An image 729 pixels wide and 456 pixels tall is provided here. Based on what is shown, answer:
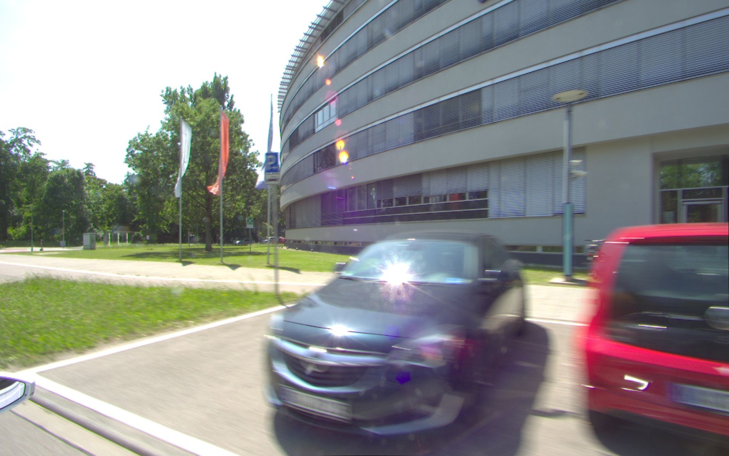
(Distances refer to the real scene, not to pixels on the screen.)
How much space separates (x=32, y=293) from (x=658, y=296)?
37.5 feet

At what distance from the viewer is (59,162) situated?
64.1 meters

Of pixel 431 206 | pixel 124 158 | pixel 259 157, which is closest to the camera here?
pixel 431 206

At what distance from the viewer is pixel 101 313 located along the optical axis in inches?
246

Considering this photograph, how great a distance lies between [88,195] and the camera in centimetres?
6283

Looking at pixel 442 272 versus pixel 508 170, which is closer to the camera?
pixel 442 272

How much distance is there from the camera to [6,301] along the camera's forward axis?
7.74m

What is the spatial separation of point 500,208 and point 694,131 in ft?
23.6

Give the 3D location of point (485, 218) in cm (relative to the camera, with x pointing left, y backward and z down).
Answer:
(-589, -1827, -77)

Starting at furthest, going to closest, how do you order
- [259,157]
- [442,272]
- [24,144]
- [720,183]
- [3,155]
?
[24,144], [3,155], [259,157], [720,183], [442,272]

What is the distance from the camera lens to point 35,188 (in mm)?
63839

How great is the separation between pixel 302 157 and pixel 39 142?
59.3 meters

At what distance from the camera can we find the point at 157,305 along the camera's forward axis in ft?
23.7

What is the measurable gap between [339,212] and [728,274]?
26.9 meters

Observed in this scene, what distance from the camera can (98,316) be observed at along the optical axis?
6.28 m

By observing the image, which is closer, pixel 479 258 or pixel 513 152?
pixel 479 258

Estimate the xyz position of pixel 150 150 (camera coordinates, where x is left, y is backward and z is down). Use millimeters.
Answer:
(14753, -25580, -5545)

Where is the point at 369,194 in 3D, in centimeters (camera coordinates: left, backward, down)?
(-32, -2585, -269)

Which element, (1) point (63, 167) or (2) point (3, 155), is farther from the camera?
(1) point (63, 167)

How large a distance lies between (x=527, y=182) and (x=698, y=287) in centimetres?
1543

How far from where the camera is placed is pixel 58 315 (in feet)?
20.8

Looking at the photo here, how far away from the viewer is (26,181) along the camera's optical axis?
61.2 metres

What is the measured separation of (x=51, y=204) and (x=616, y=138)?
7530cm
